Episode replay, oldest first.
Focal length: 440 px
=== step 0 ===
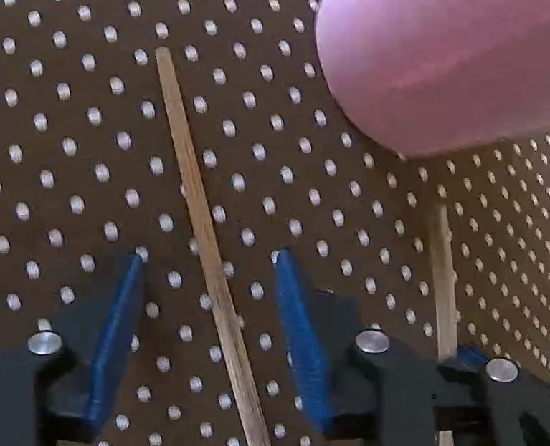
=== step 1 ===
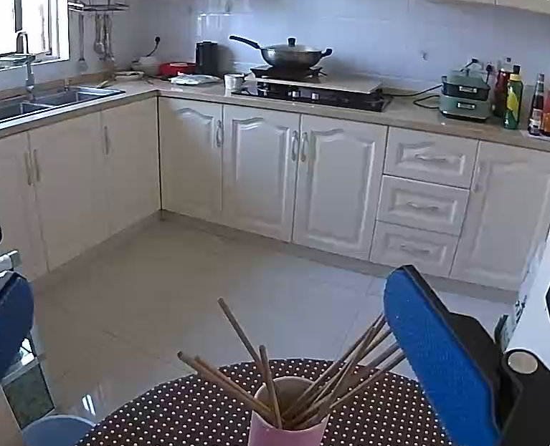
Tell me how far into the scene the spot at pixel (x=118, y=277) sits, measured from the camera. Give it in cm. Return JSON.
{"answer_cm": 189.0}
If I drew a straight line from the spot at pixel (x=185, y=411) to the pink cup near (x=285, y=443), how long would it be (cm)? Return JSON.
{"answer_cm": 17.5}
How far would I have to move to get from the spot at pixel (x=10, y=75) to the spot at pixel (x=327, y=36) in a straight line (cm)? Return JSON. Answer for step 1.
{"answer_cm": 165.3}
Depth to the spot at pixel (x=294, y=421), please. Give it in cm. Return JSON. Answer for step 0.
{"answer_cm": 13.6}
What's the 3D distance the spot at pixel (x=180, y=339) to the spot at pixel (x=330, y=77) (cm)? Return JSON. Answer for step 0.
{"answer_cm": 9.2}
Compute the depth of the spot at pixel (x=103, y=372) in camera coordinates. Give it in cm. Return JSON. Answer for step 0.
{"answer_cm": 7.5}
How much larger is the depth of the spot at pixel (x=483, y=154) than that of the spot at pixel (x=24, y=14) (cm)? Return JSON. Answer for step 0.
{"answer_cm": 6.7}
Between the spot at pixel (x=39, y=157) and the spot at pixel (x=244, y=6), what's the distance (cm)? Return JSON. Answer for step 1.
{"answer_cm": 144.4}
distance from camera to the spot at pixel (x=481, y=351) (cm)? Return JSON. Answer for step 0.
{"answer_cm": 17.0}
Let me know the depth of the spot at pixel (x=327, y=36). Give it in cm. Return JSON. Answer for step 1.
{"answer_cm": 216.8}
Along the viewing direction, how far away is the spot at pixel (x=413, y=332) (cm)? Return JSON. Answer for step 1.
{"answer_cm": 10.9}
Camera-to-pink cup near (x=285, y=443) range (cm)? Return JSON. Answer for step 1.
{"answer_cm": 39.6}
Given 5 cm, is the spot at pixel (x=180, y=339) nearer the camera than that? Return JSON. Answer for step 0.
{"answer": false}
